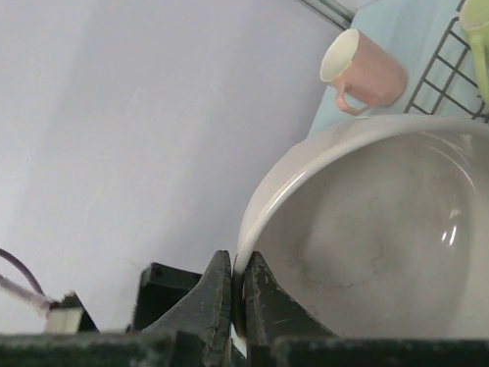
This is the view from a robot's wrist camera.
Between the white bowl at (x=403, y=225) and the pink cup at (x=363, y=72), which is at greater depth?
That would be the pink cup.

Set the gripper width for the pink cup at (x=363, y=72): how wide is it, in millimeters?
Maybe 126 millimeters.

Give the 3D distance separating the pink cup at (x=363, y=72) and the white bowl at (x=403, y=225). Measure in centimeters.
The distance is about 47.2 centimeters.

